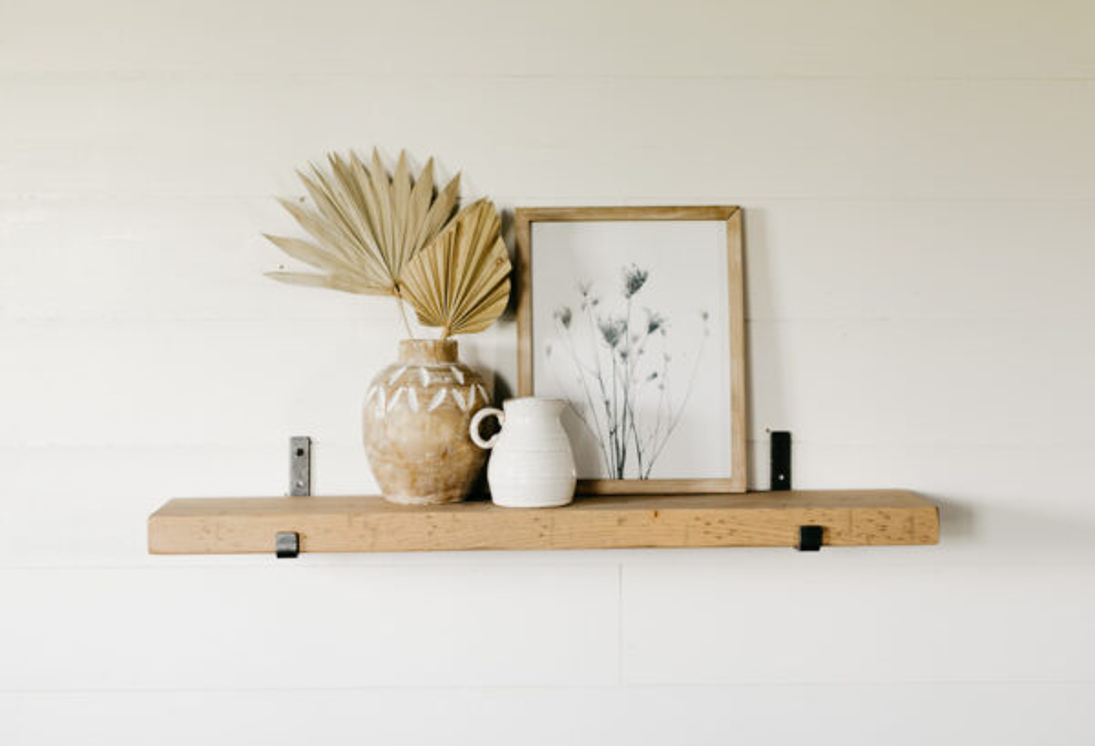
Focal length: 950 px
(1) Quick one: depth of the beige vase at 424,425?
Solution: 126 centimetres.
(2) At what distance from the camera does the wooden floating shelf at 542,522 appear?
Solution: 123 centimetres.
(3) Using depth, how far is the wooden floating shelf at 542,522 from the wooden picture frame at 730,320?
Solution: 40 centimetres.
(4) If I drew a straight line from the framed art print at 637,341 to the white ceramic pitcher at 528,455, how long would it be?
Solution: 25 centimetres.
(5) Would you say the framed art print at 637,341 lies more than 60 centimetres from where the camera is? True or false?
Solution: True.
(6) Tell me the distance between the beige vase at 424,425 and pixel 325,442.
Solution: 20 centimetres.
